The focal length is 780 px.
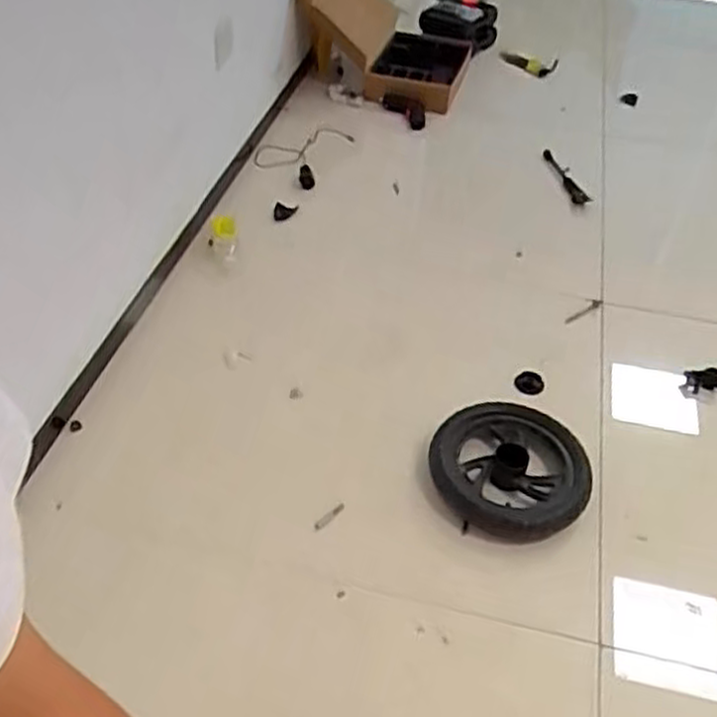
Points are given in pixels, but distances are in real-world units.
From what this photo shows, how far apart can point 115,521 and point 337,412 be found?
0.42 m

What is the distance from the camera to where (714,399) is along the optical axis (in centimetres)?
152.5

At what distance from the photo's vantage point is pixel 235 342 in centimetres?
150.4

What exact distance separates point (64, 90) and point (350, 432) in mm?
762

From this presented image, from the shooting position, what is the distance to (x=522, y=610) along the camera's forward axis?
113.2 cm

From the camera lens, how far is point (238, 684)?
3.637 ft

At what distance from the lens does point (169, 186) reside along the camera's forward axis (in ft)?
4.93

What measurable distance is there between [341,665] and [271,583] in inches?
6.46

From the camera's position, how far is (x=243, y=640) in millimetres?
1146

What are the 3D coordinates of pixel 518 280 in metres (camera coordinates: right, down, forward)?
(0.371, -0.180, 1.796)

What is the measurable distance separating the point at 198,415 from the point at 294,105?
132.8 cm

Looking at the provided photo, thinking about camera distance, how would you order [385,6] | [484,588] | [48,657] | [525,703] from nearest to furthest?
[48,657] → [525,703] → [484,588] → [385,6]

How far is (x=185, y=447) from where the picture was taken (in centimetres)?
136.6

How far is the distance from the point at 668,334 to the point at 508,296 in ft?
1.21

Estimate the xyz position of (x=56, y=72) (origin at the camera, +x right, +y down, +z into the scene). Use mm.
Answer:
(-506, -480, 1300)

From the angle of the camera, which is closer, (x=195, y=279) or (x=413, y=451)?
(x=413, y=451)

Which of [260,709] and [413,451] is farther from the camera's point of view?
[413,451]

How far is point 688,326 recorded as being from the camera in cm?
171.6

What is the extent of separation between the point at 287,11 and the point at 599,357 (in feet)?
4.22

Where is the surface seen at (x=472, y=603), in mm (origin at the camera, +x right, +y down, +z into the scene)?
(168, 360, 1144)

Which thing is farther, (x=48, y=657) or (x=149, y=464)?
(x=149, y=464)

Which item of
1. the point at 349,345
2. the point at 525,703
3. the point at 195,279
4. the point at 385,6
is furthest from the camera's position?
the point at 385,6

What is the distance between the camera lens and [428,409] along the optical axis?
1.44m
